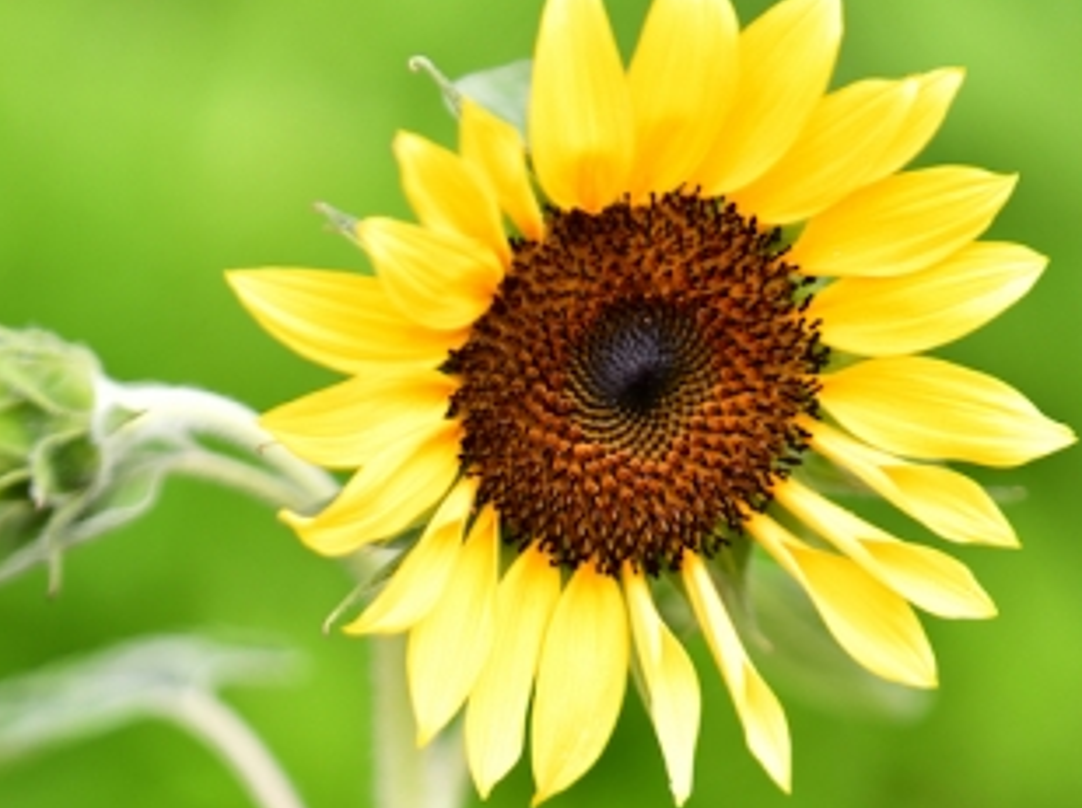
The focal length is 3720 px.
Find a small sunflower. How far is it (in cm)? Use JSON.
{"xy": [656, 379], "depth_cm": 51.0}
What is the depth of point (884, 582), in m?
0.492
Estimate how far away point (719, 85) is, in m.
0.472
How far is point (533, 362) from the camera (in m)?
0.494
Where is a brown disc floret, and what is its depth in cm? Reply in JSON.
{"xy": [639, 383], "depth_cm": 51.0}
